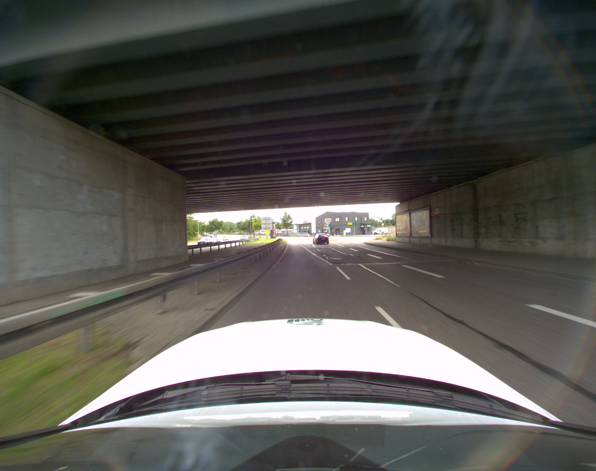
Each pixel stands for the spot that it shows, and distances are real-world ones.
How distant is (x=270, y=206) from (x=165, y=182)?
18.1m

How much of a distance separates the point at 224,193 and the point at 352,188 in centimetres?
1087

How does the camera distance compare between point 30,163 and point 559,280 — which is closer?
point 30,163

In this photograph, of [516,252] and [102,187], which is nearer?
[102,187]

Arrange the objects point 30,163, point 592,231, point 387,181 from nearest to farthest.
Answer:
1. point 30,163
2. point 592,231
3. point 387,181

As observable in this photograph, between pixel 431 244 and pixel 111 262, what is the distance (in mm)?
22660

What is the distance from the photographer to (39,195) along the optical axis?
5.53 metres

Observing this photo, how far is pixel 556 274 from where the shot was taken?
755cm

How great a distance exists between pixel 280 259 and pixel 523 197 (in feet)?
45.6

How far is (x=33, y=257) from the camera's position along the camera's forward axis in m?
5.34

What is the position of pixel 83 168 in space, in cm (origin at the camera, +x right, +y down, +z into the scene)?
(-650, -192, 664)

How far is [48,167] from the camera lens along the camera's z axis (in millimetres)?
5735

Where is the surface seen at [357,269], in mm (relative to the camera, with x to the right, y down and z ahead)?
(2424, 1510, 9739)

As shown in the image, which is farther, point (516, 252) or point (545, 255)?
point (516, 252)

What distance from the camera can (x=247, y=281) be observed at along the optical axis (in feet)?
22.5

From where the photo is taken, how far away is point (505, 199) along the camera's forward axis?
1309cm

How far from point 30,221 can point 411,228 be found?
26685mm

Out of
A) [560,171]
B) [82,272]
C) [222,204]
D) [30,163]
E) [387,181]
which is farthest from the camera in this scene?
[222,204]

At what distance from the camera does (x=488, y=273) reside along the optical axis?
321 inches

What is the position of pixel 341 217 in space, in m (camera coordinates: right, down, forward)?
(12.08, -5.07, 68.81)

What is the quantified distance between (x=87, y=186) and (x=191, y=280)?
5454 millimetres

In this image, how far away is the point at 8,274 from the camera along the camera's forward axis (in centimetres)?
487

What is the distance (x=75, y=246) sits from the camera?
6344 millimetres
